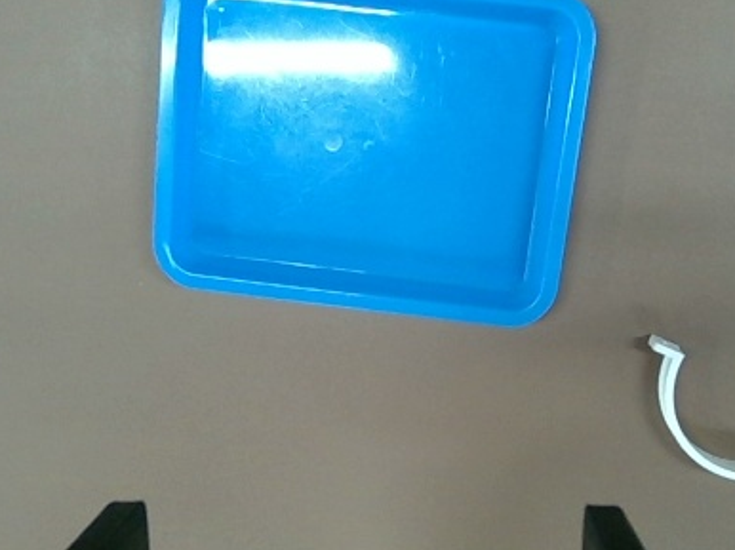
[INFO] blue tray pixel: (368,145)
[INFO] point-to-point distance the surface at (107,267)–the surface at (604,459): 18.3 in
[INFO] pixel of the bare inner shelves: not found
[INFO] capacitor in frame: false
[INFO] straight-line distance the surface at (284,254) to the surface at (58,113): 8.7 in
